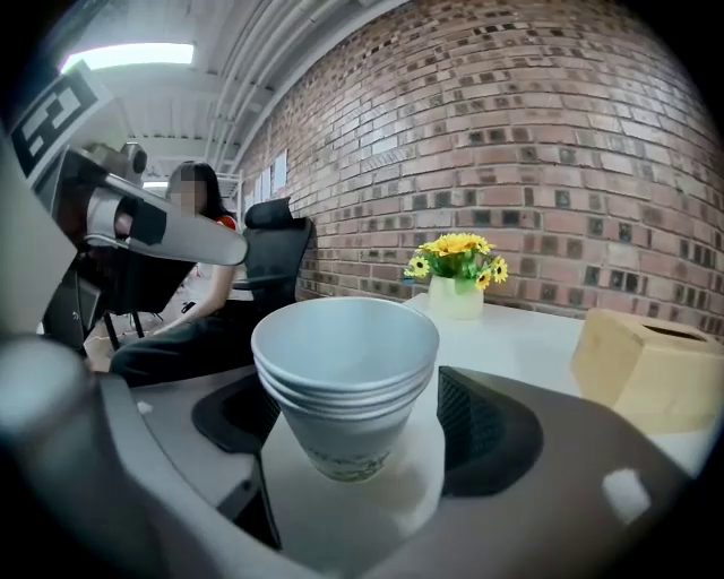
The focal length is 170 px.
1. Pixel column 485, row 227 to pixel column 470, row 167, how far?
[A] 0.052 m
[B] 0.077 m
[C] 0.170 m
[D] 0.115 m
C
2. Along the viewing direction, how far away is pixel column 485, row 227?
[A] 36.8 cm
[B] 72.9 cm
A
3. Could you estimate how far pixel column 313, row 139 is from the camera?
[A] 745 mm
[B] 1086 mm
A
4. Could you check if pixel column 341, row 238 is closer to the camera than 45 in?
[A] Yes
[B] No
A
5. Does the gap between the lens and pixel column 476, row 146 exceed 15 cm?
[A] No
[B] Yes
B
